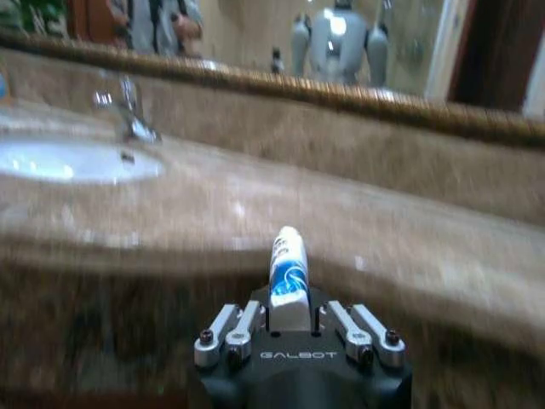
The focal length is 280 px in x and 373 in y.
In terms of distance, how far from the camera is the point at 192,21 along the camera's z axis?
1.426 metres

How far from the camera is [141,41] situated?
4.747 ft
